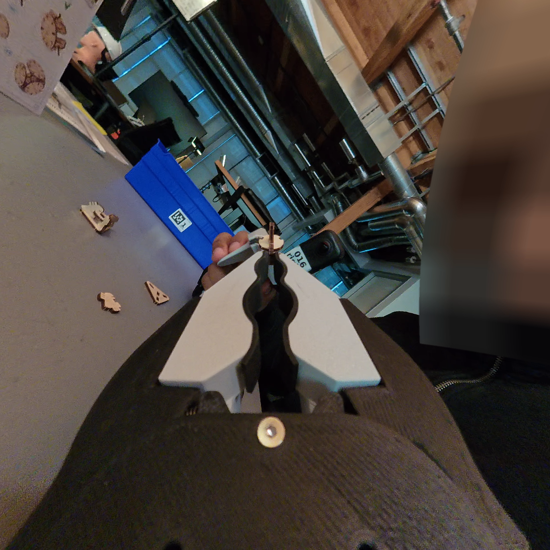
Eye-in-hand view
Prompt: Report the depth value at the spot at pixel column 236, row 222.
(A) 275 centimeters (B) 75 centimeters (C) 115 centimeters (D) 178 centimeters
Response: A

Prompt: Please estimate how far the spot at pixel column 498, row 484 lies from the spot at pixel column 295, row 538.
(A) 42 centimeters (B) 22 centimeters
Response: B

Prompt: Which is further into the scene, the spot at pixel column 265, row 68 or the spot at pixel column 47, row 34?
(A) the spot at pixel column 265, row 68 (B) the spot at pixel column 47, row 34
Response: A

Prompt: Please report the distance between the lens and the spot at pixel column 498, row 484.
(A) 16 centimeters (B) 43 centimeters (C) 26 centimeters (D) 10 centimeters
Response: A

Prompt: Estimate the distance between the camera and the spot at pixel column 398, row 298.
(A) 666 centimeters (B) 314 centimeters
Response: B

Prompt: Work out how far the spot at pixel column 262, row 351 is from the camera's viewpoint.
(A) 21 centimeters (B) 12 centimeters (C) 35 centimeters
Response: C

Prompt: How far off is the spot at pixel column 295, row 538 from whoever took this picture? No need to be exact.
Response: 4 centimeters

